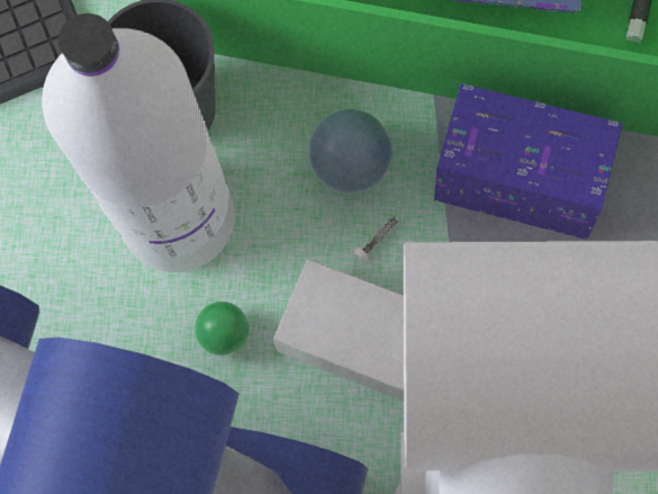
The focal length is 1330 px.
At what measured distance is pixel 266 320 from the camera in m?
0.989

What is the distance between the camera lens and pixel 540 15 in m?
1.045

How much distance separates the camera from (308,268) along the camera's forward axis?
0.954 m

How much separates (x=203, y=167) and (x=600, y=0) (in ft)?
1.224

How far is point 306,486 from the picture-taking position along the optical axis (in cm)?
77.8

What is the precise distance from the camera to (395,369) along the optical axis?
3.051ft

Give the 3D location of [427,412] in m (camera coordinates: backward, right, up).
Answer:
(-0.422, 0.031, -0.052)

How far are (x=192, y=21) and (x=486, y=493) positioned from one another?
1.938ft

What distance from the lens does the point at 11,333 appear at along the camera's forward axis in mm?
746

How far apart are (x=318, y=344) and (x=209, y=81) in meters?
0.202

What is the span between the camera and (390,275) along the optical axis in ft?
3.262

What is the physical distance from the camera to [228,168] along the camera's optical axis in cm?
102.5

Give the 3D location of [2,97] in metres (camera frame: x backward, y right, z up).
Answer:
(-1.038, -0.253, 0.116)

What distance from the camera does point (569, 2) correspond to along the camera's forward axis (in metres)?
0.988

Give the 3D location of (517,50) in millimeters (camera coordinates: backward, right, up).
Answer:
(-927, 131, 137)
